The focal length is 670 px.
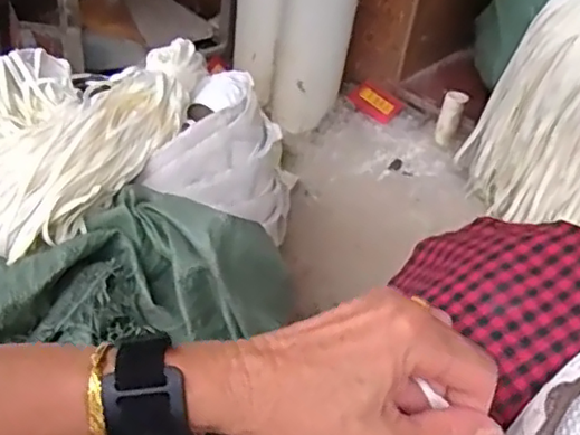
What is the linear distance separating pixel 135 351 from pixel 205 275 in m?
0.354

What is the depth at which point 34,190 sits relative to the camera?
67.2 cm

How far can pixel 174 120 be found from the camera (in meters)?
0.814

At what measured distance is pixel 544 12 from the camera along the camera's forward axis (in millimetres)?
880

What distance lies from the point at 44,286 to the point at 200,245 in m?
0.155

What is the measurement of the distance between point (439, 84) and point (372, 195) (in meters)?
0.230

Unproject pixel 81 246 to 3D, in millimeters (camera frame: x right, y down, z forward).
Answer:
(-205, 28, 631)

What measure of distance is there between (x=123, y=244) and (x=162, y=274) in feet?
0.195

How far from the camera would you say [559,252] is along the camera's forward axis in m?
0.398

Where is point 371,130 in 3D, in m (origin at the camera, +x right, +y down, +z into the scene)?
(0.123, -0.138, 1.132)

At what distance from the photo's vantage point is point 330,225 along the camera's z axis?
1.037 m

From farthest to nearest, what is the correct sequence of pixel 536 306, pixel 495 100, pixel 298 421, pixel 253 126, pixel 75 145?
pixel 495 100 > pixel 253 126 > pixel 75 145 > pixel 536 306 > pixel 298 421

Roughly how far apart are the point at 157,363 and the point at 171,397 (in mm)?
16

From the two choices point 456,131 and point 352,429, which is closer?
point 352,429

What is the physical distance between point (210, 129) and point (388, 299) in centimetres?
47.8

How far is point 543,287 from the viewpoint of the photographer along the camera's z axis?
0.386 m

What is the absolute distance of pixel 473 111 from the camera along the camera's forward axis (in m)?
1.054

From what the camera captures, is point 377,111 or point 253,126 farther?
point 377,111

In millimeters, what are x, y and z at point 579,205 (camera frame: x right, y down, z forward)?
(339, -11, 888)

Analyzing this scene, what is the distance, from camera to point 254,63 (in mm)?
1184

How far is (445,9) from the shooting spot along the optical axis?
44.67 inches

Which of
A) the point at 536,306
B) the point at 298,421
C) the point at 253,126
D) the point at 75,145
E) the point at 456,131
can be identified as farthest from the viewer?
the point at 456,131
